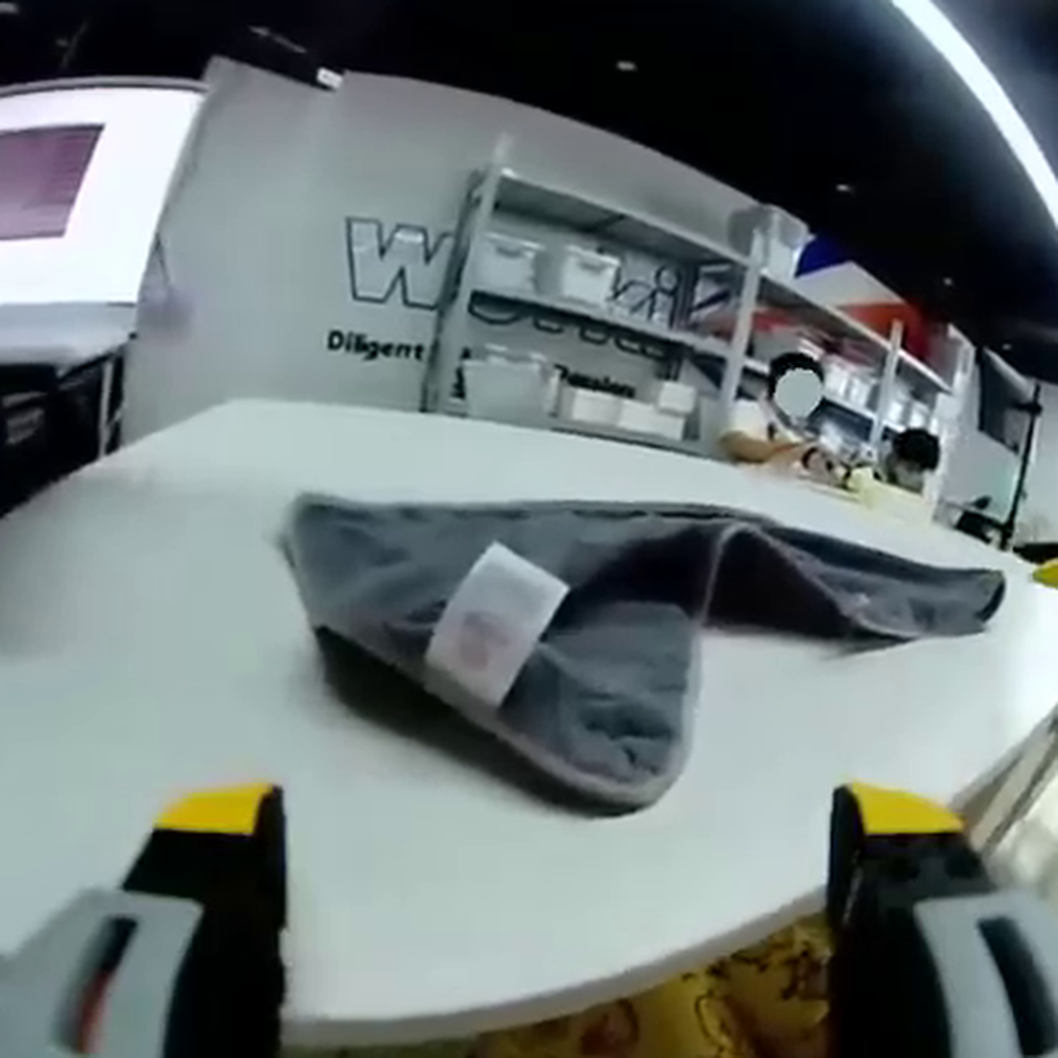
need width of the white care label at [506, 601]
Give it in mm. Format: JSON -> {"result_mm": 30}
How far back from the lens is the grey towel at [596, 709] in mm? Format: JSON -> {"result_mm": 179}
How far away from the viewer does the white care label at [506, 601] sit in mm? Format: JSON -> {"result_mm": 164}
What's the span of the white care label at [506, 601] along its longest direction in mm? Format: JSON -> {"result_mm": 46}
